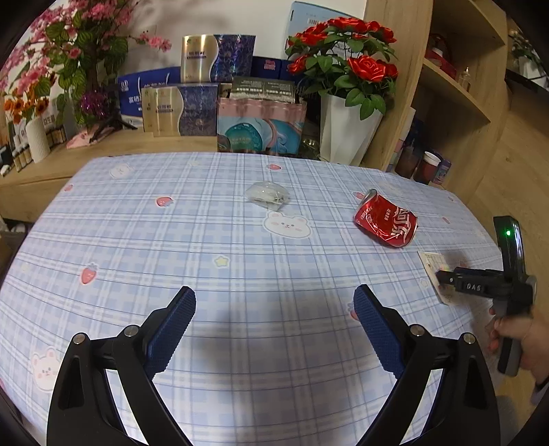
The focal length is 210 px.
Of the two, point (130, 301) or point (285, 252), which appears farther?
point (285, 252)

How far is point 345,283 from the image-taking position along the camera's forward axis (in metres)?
0.235

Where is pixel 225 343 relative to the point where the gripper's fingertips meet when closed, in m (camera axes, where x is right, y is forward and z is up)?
(-0.042, 0.037, -0.069)

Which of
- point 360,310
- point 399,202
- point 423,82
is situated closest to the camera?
point 360,310

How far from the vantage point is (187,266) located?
0.722 ft

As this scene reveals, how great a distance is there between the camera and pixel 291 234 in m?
0.282

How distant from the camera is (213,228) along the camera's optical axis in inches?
10.57

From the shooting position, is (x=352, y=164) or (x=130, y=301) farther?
(x=352, y=164)

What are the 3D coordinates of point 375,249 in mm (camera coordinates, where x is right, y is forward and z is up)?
(152, 286, -31)

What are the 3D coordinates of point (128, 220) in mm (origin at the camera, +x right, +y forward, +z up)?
(-207, 252, 11)

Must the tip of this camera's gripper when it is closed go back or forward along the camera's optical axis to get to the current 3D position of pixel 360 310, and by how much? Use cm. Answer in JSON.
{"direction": "back", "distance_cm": 3.0}

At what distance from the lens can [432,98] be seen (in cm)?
60.5

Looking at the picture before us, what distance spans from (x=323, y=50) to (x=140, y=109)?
0.627 metres

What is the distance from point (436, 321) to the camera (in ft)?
0.659

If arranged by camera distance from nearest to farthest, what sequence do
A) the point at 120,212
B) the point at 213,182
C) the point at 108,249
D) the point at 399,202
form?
the point at 108,249 → the point at 120,212 → the point at 213,182 → the point at 399,202

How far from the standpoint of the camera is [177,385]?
12.8 centimetres

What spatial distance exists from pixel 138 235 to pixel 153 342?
221 mm

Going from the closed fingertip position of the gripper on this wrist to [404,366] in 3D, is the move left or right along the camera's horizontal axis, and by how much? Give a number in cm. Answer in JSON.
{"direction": "right", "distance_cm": 4.7}

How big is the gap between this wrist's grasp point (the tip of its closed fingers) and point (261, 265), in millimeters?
109

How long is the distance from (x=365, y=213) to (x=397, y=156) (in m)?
0.408

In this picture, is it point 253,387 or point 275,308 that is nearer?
point 253,387

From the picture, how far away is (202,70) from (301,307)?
0.639m

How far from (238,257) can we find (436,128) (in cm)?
96.8

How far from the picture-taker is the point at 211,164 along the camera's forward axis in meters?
0.391

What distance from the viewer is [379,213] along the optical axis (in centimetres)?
28.7

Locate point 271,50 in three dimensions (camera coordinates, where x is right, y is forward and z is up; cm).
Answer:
(-0.5, 54.3, 61.6)

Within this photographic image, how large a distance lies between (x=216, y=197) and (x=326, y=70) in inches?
12.98
